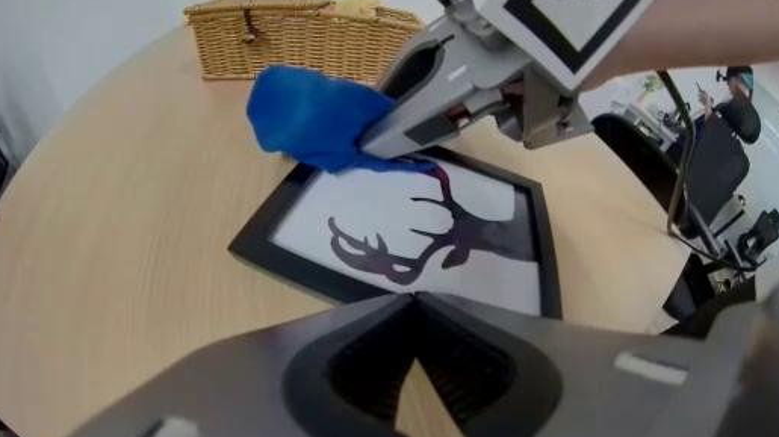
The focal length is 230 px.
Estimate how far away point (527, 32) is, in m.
0.068
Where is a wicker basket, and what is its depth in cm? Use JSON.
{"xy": [297, 38], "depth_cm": 23.2}
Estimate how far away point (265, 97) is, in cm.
13.3
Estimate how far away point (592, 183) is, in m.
0.267
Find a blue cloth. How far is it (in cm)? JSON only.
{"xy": [313, 115], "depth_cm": 13.6}
